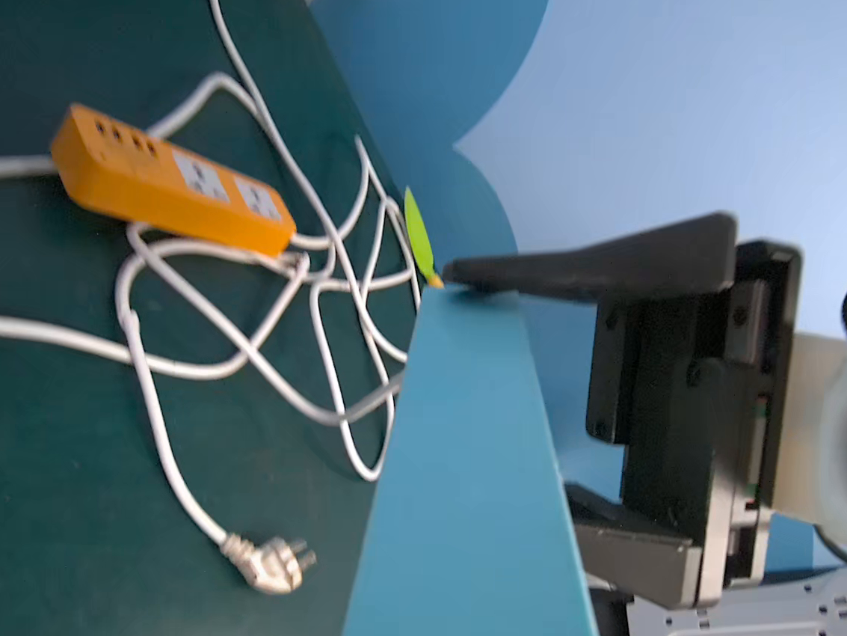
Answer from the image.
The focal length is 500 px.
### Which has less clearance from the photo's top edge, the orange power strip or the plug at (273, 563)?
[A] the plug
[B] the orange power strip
B

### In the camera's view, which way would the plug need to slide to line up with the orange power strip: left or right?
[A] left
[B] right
A

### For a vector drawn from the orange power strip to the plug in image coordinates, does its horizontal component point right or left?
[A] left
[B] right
B

